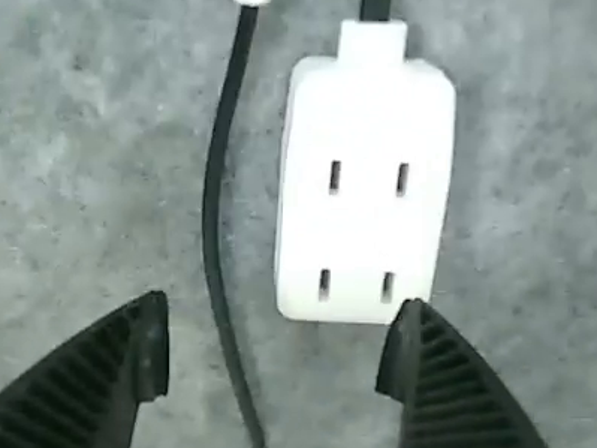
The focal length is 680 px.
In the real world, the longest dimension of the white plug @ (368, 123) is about 67mm.
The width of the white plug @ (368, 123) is 35mm.
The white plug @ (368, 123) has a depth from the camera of 137mm.
